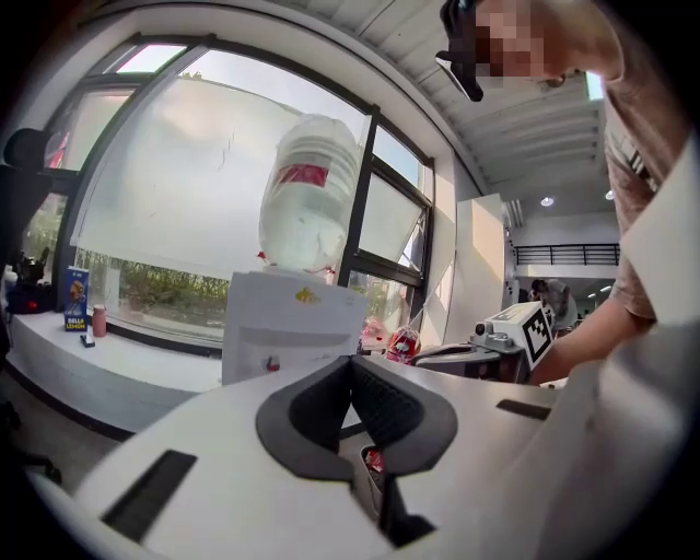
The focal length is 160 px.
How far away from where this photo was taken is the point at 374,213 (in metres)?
1.25

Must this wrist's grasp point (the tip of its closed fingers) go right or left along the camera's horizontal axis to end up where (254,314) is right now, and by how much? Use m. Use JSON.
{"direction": "left", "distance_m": 0.175}

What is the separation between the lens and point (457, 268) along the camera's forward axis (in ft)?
4.20

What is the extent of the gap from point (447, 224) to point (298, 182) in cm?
152.6

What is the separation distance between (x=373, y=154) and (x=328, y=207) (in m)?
1.13

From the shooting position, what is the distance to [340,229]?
16.69 inches

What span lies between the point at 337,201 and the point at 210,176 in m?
0.81

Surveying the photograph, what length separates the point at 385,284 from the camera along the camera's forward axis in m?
1.43

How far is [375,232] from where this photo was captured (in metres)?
1.26

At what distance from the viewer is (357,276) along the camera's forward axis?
1.24 m

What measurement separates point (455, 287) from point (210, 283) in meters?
1.71

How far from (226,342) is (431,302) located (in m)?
1.53

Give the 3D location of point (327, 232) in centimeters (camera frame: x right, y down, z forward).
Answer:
(-5.2, -10.8, 38.9)

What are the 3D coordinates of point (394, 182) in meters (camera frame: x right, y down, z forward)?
(0.398, -0.836, 1.310)

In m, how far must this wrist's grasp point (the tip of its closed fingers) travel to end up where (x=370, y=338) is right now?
1.36

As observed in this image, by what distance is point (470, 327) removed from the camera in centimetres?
109.3

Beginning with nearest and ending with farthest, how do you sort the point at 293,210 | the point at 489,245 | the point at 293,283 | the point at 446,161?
the point at 293,283 < the point at 293,210 < the point at 489,245 < the point at 446,161

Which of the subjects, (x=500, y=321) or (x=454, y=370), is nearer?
(x=454, y=370)

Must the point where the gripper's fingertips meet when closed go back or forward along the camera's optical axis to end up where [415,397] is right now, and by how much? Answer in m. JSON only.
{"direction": "back", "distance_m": 0.058}

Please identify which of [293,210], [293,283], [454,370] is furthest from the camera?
[293,210]

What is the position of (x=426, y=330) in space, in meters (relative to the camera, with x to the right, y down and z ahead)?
(0.708, 0.498, 1.400)

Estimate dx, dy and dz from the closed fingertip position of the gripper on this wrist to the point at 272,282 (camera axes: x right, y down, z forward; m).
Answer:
(-0.145, -0.043, 0.173)

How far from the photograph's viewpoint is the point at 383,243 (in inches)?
52.07

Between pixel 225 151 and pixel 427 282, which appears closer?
pixel 225 151

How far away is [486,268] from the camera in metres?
1.07

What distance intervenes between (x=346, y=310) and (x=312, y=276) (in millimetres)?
114
